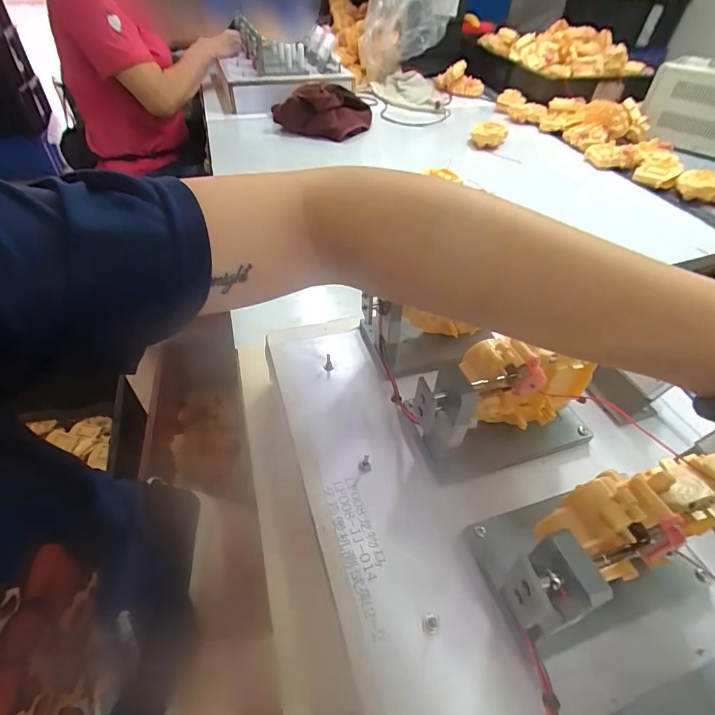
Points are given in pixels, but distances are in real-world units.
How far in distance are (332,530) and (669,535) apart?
168mm

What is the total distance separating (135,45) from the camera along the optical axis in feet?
3.04

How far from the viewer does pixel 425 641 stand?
0.21 meters

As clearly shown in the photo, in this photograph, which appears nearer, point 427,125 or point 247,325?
point 247,325

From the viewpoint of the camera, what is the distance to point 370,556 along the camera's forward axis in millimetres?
237

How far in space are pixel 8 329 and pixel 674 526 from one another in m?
0.30

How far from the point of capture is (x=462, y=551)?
9.50 inches

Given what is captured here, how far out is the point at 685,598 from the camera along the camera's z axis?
0.22m

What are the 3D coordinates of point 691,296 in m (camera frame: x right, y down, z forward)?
(0.119, -0.022, 0.145)

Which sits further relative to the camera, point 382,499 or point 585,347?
point 382,499

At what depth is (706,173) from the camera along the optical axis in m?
0.74

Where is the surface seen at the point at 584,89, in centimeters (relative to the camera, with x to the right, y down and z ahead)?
(58.7, -69.2, 105.2)

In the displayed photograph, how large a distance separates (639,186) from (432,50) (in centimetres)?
66.4

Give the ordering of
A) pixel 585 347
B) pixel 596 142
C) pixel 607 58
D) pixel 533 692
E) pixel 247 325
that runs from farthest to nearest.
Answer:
pixel 607 58
pixel 596 142
pixel 247 325
pixel 533 692
pixel 585 347

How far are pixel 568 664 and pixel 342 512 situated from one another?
13.8 centimetres

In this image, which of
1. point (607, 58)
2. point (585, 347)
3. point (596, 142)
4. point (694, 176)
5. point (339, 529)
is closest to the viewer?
point (585, 347)

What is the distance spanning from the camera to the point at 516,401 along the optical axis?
10.97 inches

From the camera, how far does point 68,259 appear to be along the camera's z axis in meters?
0.18

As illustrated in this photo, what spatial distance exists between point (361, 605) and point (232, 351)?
317mm

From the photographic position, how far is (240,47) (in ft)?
3.51

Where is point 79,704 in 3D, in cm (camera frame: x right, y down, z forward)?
(-19.3, 24.1, 28.3)

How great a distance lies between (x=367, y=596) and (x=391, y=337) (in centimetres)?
17.1

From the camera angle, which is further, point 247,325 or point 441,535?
point 247,325
